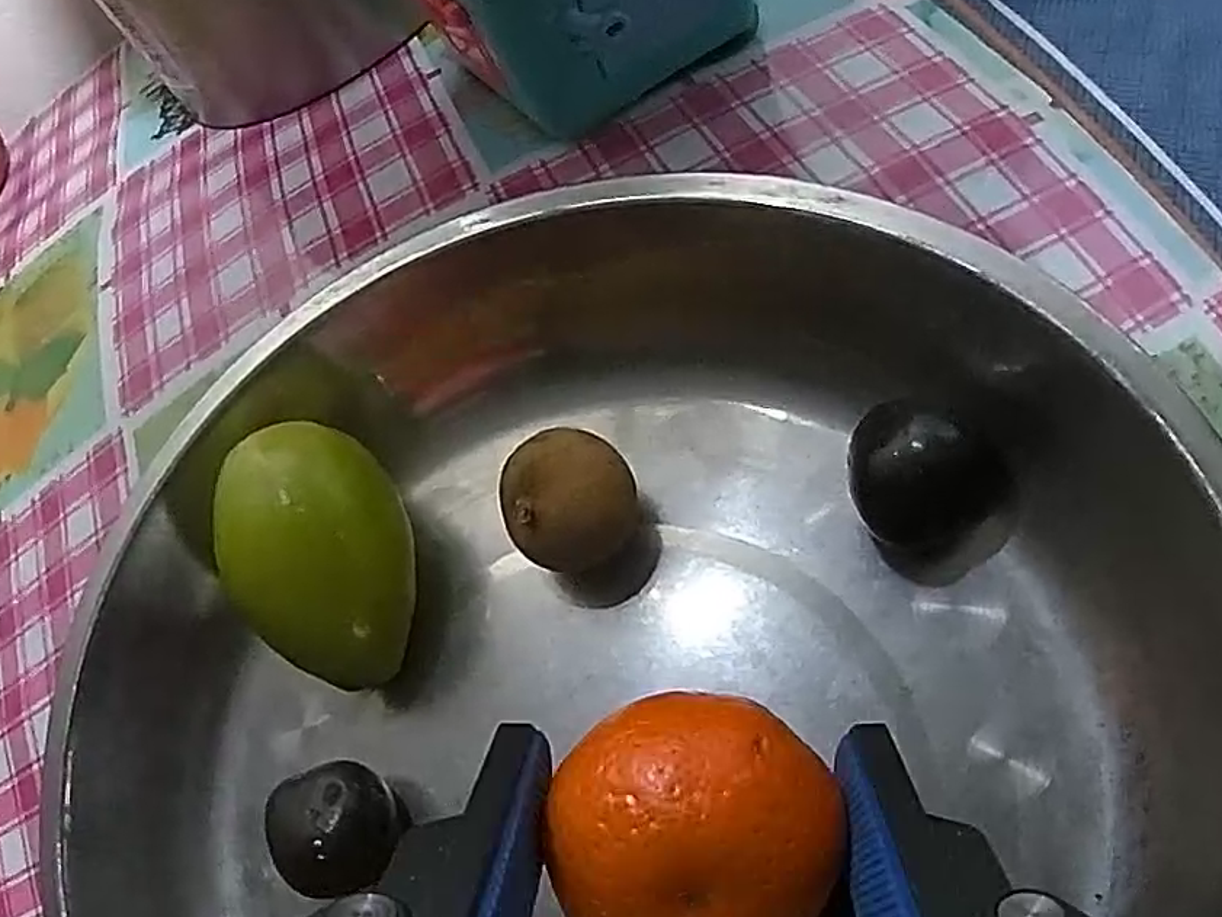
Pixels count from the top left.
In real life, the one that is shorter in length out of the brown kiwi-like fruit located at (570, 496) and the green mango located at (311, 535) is the brown kiwi-like fruit.
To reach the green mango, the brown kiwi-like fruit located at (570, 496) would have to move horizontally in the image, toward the left.
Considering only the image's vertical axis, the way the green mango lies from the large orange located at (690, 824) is up.
